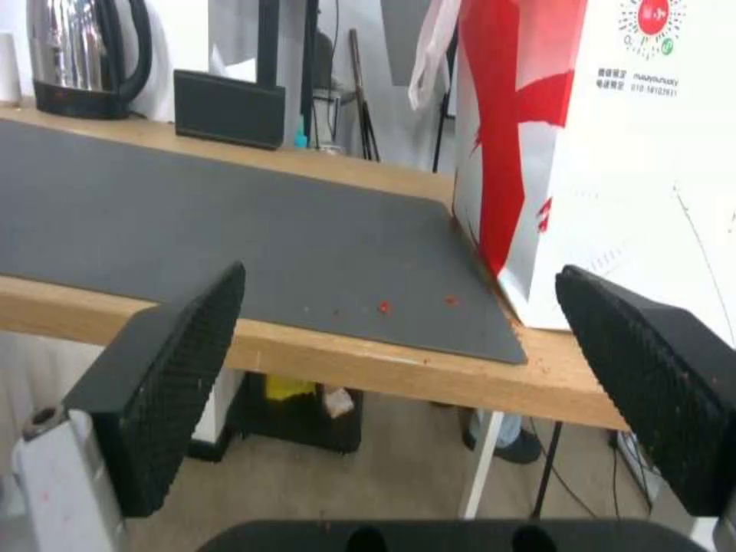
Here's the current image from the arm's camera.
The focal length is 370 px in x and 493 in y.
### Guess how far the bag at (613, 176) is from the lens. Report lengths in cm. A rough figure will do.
That's 28 centimeters.

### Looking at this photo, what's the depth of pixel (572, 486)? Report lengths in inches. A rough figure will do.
About 56 inches.

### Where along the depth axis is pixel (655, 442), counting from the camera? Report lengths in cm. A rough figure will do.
Pixel (655, 442) sits about 8 centimeters away.

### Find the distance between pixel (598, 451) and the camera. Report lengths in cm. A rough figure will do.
It's about 159 centimeters away.

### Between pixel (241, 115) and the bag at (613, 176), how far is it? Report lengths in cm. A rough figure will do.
I'd say 69 centimeters.

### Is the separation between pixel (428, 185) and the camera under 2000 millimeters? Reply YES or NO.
YES

